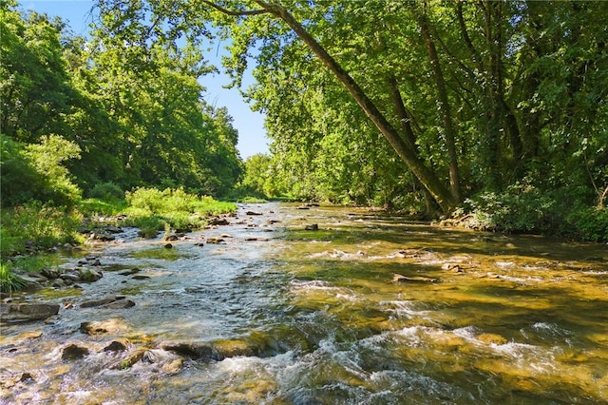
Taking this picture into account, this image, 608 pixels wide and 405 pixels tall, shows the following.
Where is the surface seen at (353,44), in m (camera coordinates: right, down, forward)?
(2.30, -7.29, 18.86)

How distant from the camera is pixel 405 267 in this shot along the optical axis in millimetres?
9664

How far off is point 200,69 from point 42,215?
9.73 m

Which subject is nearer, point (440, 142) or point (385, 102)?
point (440, 142)

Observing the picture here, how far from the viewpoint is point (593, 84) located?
38.9ft

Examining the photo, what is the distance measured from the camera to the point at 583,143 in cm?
1126

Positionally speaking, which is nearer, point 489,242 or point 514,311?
point 514,311

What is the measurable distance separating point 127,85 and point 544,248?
1647 cm

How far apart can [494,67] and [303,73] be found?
337 inches

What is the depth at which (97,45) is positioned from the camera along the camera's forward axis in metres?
16.4

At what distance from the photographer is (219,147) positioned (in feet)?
244

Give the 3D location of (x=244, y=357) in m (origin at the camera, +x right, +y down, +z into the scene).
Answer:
(-0.67, 1.77, 4.65)

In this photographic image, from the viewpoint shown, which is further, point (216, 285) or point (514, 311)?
point (216, 285)

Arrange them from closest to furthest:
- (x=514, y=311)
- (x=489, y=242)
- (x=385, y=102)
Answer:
(x=514, y=311) → (x=489, y=242) → (x=385, y=102)

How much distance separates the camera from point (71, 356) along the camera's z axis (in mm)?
4461

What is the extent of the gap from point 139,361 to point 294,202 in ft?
191

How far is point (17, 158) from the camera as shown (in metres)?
18.3

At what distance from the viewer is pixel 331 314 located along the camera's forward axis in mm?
6180

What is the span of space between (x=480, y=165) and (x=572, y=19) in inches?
284

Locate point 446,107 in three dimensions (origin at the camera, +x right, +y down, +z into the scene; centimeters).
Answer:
(651, -433, 1877)

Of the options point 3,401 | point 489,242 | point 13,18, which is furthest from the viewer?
point 13,18

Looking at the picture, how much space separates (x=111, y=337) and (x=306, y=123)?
1834 centimetres

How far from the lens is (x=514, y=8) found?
1545 cm
